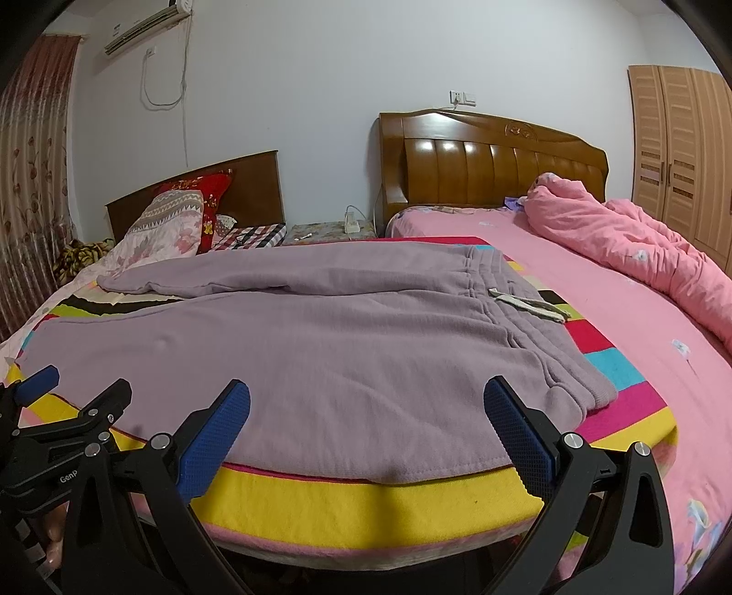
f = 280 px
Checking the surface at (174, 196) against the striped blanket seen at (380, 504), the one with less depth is the striped blanket seen at (380, 504).
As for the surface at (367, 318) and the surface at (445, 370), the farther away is the surface at (367, 318).
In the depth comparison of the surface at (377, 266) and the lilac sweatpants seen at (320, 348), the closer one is the lilac sweatpants seen at (320, 348).
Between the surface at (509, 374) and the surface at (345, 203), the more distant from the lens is the surface at (345, 203).
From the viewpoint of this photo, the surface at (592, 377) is 0.189 m away.
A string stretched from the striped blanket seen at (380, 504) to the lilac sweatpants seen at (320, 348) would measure 0.162 m.
